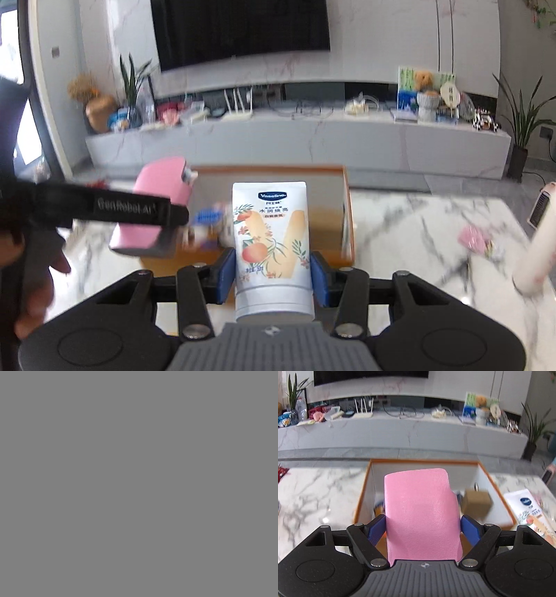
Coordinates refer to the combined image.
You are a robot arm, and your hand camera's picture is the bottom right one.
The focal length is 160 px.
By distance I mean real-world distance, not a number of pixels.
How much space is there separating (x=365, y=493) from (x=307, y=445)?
1.67m

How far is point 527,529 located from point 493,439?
163.1cm

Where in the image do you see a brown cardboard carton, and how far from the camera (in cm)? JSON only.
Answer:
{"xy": [477, 503], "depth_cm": 34.0}

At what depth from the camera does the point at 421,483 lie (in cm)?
16.3

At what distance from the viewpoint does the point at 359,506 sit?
0.27 metres

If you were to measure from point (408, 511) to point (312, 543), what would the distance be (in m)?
0.09

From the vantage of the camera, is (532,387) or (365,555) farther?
(532,387)

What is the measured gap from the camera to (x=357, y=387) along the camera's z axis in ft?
4.30

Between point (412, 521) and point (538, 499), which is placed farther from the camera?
point (538, 499)

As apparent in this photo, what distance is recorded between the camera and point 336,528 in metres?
0.35

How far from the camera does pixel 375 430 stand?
4.568 ft

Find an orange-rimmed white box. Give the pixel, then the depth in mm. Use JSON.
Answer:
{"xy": [424, 461], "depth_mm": 394}

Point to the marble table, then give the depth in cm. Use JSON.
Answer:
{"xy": [315, 491], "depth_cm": 43.9}

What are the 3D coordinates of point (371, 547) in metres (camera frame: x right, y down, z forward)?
(-0.024, 0.033, 0.075)

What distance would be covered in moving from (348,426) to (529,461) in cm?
213.2

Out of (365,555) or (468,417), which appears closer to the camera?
(365,555)

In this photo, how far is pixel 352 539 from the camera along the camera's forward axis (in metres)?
0.08

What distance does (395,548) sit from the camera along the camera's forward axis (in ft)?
0.43

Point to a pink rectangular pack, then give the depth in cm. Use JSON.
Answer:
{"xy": [421, 516], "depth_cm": 14.2}

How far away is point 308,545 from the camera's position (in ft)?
0.23

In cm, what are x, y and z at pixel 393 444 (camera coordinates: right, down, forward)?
(-23.4, -38.5, 149.5)
